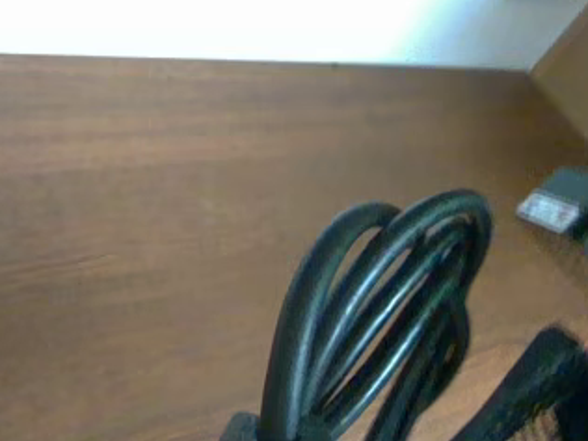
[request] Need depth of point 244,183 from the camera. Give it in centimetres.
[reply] Point 244,183 sits about 58.8 cm away.
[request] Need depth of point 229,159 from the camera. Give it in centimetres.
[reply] Point 229,159 sits about 60.1 cm away.
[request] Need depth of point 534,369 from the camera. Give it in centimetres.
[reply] Point 534,369 sits about 22.1 cm away.
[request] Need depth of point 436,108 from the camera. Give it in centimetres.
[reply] Point 436,108 sits about 83.1 cm away.
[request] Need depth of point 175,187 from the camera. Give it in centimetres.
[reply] Point 175,187 sits about 54.9 cm away.
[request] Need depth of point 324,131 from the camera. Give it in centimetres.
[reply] Point 324,131 sits about 69.4 cm away.
